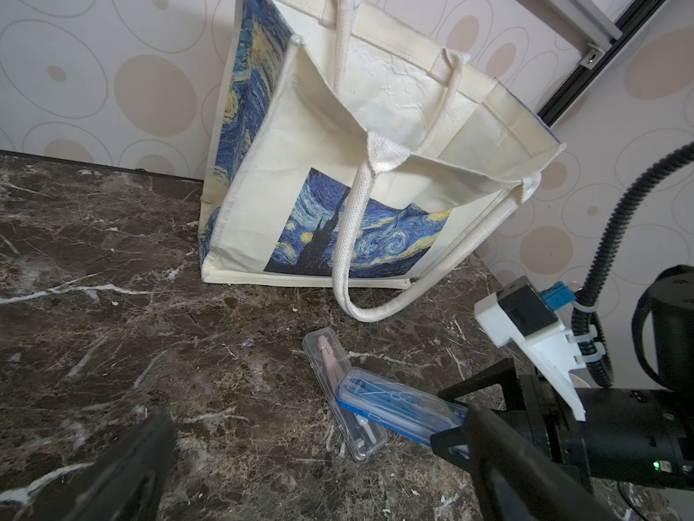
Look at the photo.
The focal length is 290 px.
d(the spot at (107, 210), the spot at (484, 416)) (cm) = 44.9
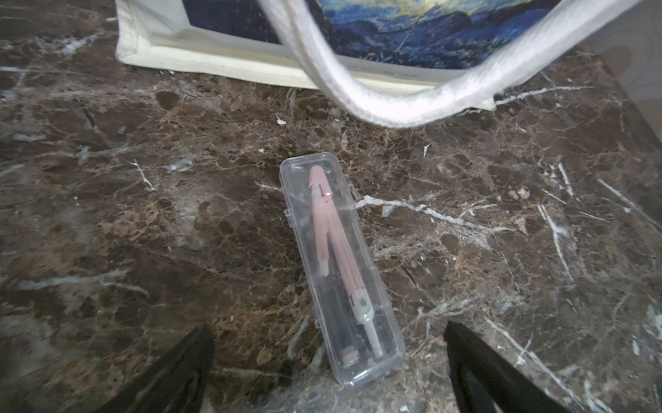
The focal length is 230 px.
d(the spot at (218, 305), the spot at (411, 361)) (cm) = 12.7
